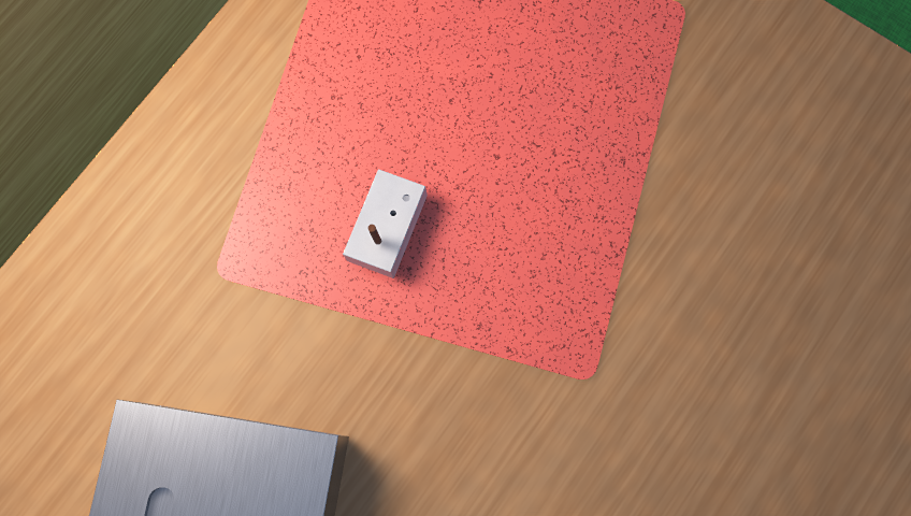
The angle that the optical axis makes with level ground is 78°.
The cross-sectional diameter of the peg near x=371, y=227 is 0.006 m.
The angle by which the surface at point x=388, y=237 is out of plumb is 90°.
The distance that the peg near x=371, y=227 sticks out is 0.042 m.
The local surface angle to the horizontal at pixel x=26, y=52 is 90°.
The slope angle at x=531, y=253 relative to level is 0°.
